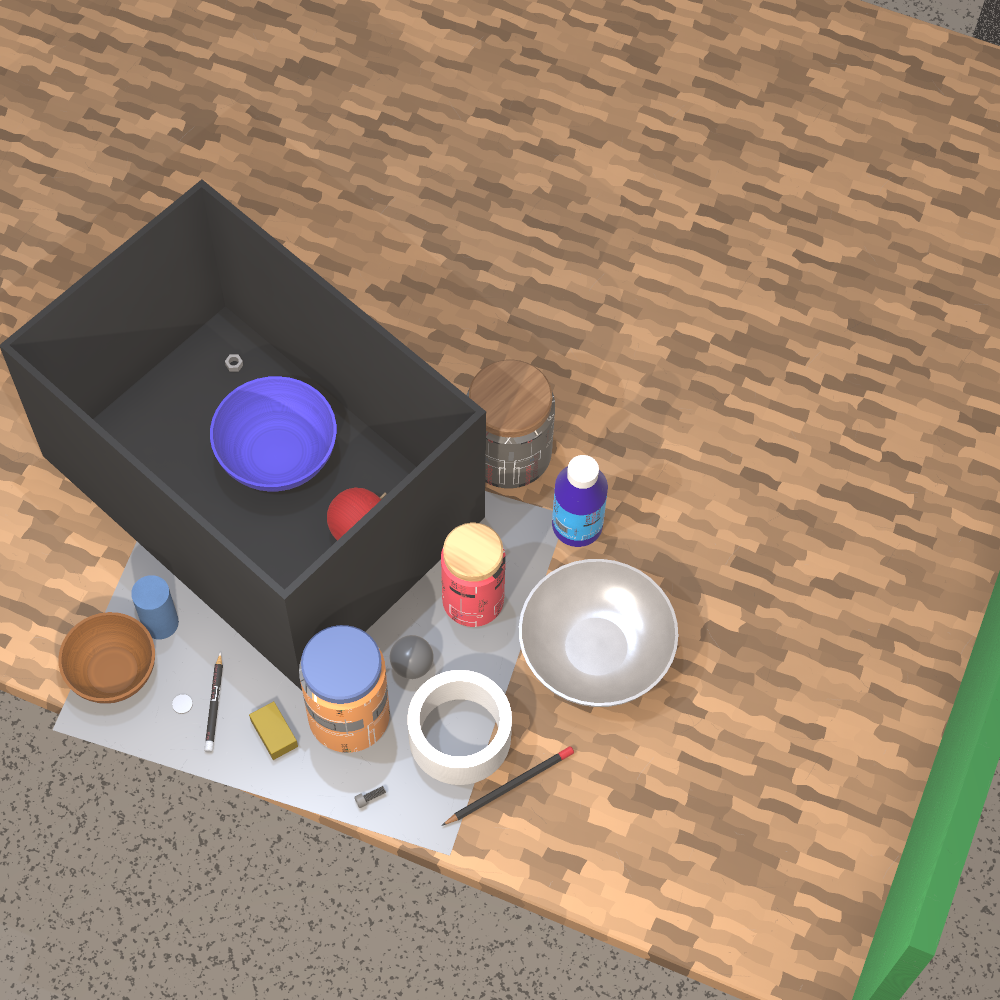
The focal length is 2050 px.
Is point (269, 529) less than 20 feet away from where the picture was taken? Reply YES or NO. YES
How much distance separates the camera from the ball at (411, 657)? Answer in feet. It's about 6.5 feet away.
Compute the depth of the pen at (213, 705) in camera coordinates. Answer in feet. That's 6.5 feet.
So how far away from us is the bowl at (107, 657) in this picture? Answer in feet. It's 6.6 feet away.
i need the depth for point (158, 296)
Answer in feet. Close to 6.8 feet.
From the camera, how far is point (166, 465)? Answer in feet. Looks like 6.9 feet.
